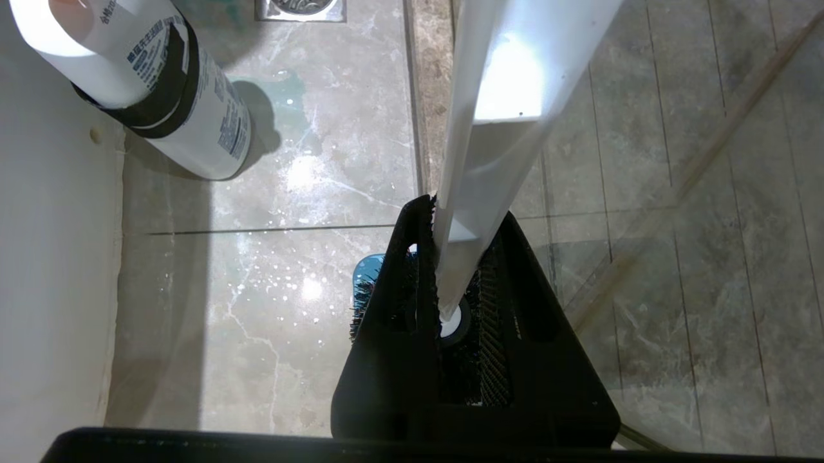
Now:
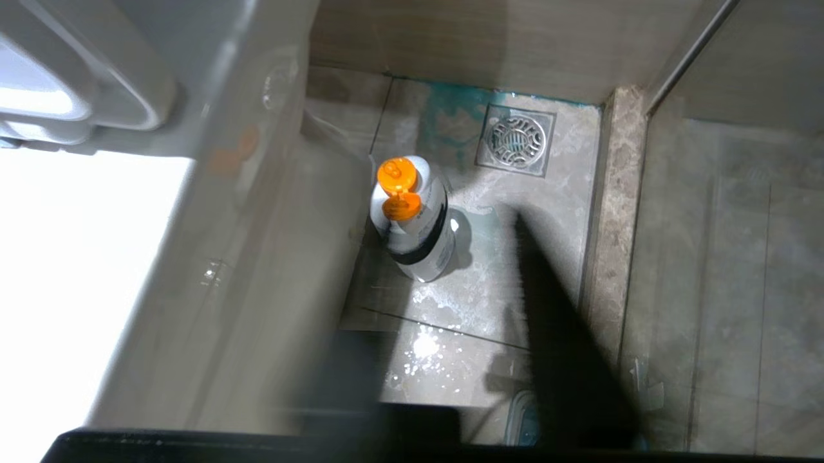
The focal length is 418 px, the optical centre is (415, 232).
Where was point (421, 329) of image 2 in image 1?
[238, 239]
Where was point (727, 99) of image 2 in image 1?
out of view
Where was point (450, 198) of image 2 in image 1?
[233, 65]
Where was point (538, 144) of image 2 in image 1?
out of view
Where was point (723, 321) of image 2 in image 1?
[563, 139]
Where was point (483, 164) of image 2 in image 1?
[266, 19]
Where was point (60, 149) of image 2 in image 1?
out of view
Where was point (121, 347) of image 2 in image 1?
out of view
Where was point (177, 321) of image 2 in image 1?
out of view
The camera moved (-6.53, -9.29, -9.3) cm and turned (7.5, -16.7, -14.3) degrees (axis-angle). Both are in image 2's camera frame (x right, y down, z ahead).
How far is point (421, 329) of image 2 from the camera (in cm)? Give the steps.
In image 1: (238, 239)
Lens distortion: small
Corrected for the turn = (238, 239) rotated by (-7.5, 16.7, 14.3) degrees = (365, 265)
Shift in y = 265 − 329 = -64 px
Pixels from centre = 265 − 232 = 33 px
Depth = (focal length × move down − pixels from centre × move ahead) / shift = (418 × (-9.29) − 33 × (-9.3)) / (-64) = (-3883.22 − (-306.9)) / (-64) = -3576.32 / (-64) = 55.9 cm
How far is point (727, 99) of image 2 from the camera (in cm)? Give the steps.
In image 1: out of view, so can't triangulate
Estimated depth ≈ 48.3 cm
